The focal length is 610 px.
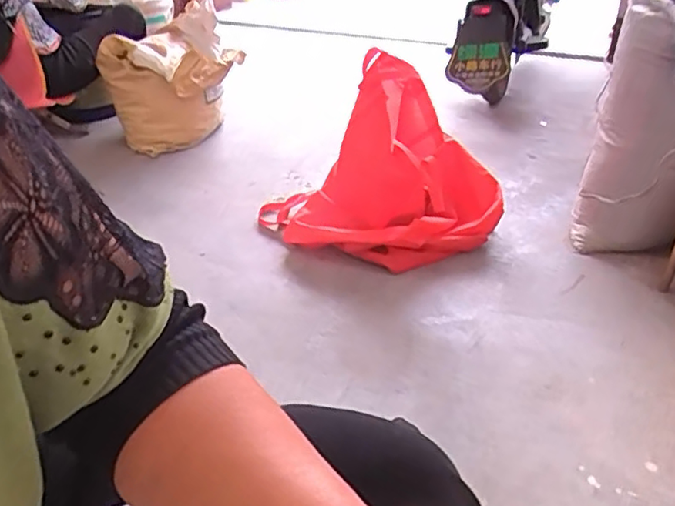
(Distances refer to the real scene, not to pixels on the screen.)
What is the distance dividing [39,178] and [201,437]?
0.129 m

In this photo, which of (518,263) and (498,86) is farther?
(498,86)

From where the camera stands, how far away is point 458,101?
2165 millimetres

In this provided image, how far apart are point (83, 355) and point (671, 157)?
4.236 feet

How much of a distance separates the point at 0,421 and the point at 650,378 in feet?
3.658

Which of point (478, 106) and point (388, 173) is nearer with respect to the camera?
point (388, 173)

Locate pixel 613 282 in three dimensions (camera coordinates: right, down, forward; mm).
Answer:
(617, 65, 1334)

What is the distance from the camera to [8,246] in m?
0.216

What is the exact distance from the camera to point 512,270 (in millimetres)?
1360

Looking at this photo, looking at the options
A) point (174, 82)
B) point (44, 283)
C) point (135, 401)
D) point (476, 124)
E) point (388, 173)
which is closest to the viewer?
point (44, 283)

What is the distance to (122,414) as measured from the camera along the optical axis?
32.1 centimetres

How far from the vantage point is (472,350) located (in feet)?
3.687

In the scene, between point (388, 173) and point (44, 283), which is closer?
point (44, 283)

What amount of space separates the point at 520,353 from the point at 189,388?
3.045 ft

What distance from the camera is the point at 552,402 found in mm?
1029

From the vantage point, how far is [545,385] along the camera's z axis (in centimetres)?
105.6

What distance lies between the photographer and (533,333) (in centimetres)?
115.9

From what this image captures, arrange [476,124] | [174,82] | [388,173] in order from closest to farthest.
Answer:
[388,173] → [174,82] → [476,124]

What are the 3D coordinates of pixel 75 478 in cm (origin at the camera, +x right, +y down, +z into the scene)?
(-14.4, 12.4, 33.8)

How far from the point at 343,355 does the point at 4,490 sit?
0.921 m

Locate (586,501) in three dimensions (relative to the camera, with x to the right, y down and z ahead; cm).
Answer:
(35.5, 35.6, 85.5)

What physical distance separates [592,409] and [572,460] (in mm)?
129

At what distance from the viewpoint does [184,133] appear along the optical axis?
6.398 ft
